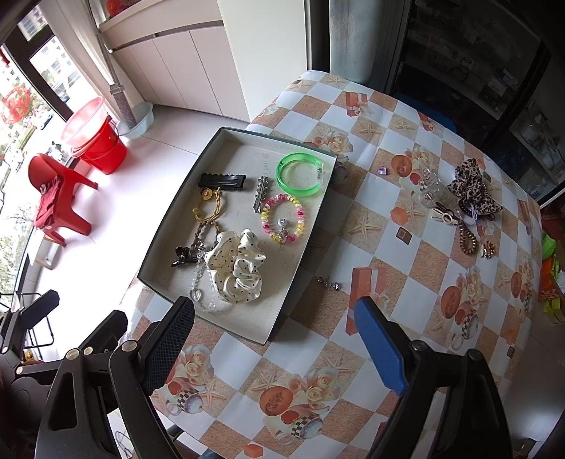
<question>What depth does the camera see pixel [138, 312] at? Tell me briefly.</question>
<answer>Estimated at 286 mm.</answer>
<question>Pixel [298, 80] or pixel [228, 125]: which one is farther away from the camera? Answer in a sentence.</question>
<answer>Pixel [228, 125] is the more distant one.</answer>
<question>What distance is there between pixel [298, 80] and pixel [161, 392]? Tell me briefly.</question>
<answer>Around 686 mm.</answer>
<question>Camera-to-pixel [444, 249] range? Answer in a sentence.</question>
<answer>I'd say 289 mm.</answer>
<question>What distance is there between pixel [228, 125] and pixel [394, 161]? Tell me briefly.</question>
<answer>~1037 mm</answer>
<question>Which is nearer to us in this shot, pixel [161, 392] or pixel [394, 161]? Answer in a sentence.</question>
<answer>Pixel [161, 392] is nearer the lens.</answer>
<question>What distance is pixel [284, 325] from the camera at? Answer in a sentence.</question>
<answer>I'd estimate 274 mm.</answer>
